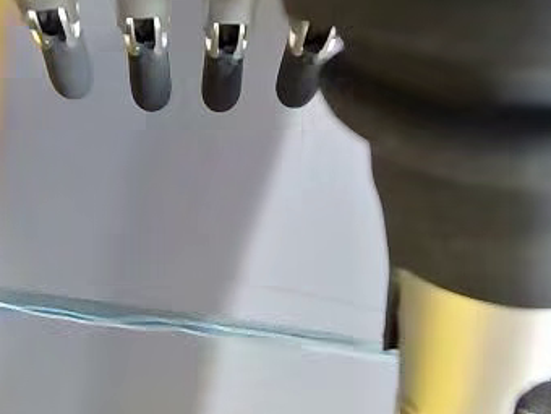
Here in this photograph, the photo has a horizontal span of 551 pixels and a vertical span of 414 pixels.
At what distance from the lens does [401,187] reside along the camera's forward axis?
0.085 metres

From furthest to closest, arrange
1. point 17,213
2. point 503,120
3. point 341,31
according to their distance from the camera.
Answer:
1. point 17,213
2. point 341,31
3. point 503,120

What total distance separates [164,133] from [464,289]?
1.862 ft

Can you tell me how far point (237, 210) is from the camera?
645 mm

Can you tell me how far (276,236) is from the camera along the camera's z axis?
0.667 meters

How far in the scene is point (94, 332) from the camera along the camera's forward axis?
2.019 feet

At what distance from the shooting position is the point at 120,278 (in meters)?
0.618

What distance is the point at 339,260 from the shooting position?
69.9 centimetres

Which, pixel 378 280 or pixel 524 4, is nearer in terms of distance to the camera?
pixel 524 4

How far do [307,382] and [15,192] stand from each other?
1.557ft

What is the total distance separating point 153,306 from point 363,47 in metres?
0.612

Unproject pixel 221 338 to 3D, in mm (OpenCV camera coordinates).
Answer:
(-75, 181, 665)

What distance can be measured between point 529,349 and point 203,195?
57.7 centimetres

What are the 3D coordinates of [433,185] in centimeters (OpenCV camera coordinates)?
(2.0, -0.3, 6.7)

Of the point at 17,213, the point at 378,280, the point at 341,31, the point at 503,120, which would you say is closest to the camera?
the point at 503,120

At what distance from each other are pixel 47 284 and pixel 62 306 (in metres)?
0.034

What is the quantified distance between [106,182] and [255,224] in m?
0.202

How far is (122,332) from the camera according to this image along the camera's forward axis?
24.62 inches

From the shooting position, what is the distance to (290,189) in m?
0.660

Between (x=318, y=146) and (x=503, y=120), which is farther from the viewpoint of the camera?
(x=318, y=146)

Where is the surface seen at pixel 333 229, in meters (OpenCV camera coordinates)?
(0.077, 0.032, 0.688)

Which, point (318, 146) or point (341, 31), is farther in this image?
point (318, 146)

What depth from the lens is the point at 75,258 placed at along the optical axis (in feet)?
1.960
